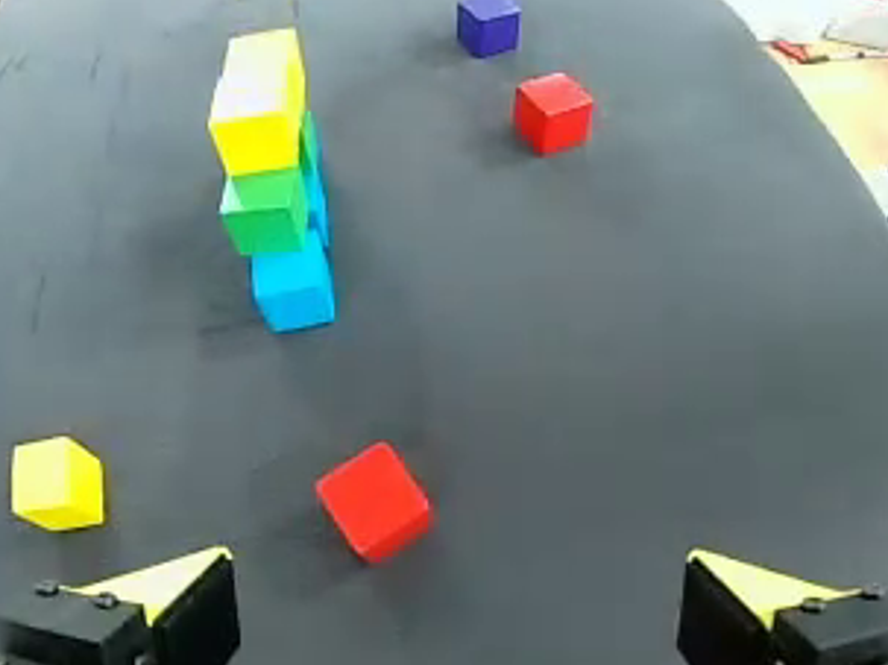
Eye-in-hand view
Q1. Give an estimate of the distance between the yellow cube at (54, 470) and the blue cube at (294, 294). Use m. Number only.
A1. 0.126

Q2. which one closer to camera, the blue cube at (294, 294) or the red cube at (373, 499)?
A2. red cube

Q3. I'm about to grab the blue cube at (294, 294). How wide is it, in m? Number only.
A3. 0.033

